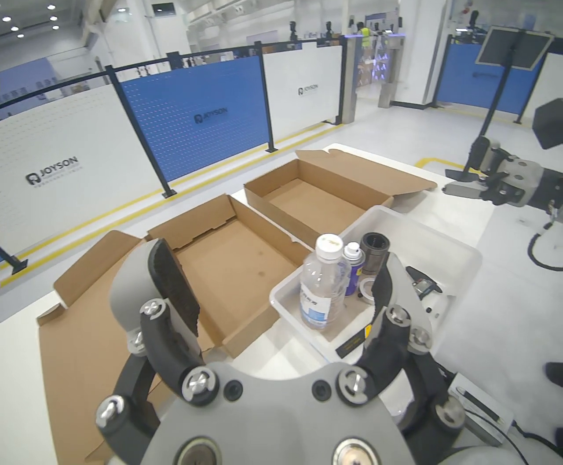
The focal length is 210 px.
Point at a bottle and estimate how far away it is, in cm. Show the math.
Pixel: (321, 286)
Opposite edges: (300, 275), (346, 287)
Size in pixels = √((346 − 300)² + (287 − 275)²) = 48 px
Actual size ≈ 6.1 cm
Distance = focal length × actual size / size in pixels = 210 × 6.1 / 48 = 26.7 cm
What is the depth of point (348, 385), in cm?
5.7
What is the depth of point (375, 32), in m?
3.266
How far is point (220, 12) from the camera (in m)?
2.461
